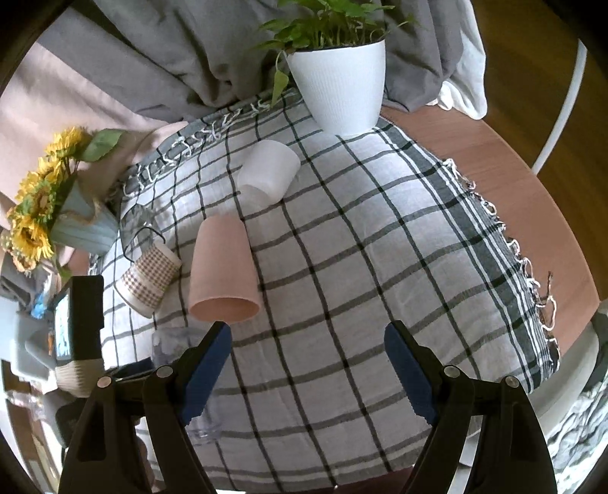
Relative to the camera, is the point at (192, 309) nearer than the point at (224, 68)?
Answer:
yes
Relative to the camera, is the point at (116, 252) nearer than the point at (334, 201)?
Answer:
no
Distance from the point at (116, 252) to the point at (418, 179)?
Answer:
around 54.7 centimetres
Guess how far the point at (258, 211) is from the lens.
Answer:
around 30.3 centimetres
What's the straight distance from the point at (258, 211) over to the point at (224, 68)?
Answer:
around 28.4 centimetres
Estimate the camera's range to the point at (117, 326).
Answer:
around 29.1 centimetres
